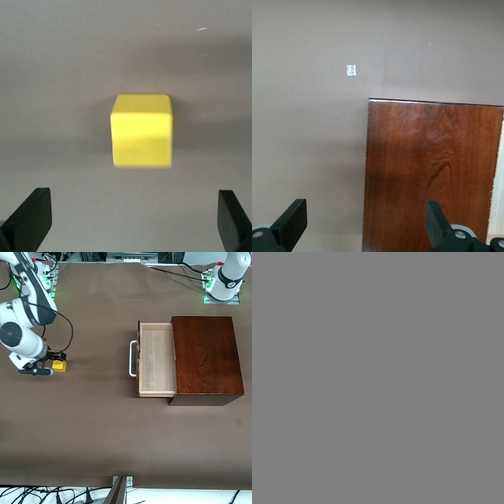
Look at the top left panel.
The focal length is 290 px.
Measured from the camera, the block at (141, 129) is 226 millimeters away.
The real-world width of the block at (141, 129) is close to 48 millimeters.
